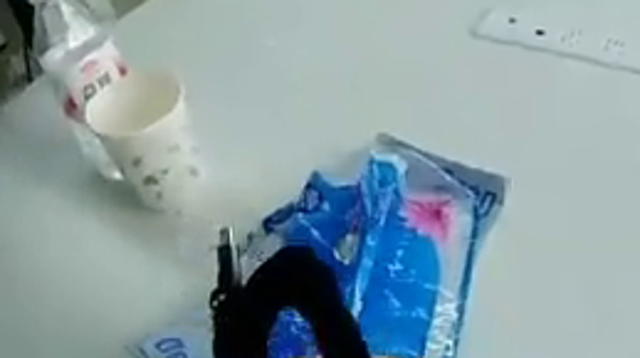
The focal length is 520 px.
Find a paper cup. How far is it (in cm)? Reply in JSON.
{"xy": [171, 179], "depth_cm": 34.0}
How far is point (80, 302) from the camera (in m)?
0.304
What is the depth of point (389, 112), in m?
0.403
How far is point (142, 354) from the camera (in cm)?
24.6
